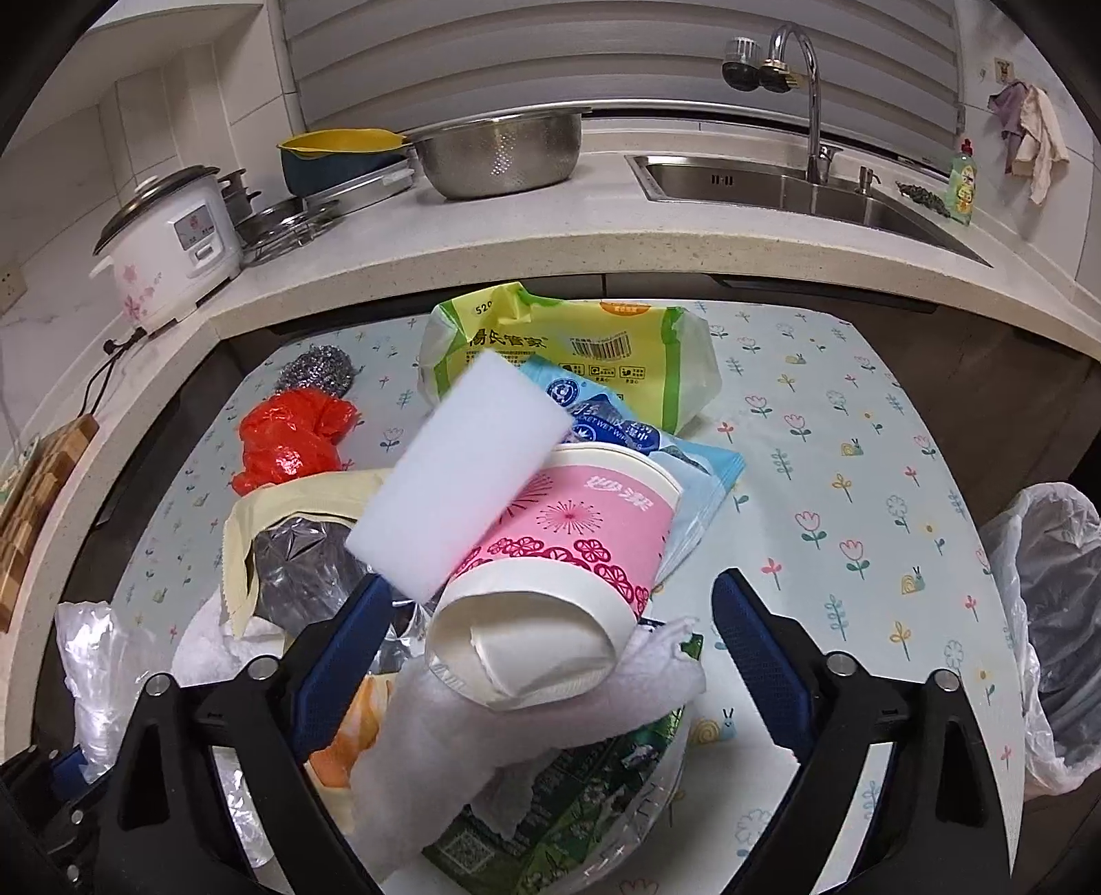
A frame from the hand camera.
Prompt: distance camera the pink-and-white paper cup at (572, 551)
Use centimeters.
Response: Roughly 10 cm from the viewpoint.

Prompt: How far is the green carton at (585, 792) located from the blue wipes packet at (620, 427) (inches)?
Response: 6 in or so.

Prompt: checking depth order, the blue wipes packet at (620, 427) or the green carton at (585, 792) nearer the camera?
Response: The green carton is closer.

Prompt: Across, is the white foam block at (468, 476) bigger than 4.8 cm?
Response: no

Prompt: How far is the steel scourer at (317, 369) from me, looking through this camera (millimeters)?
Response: Its depth is about 323 mm.

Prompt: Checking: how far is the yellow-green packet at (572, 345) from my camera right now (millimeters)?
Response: The depth is 224 mm.

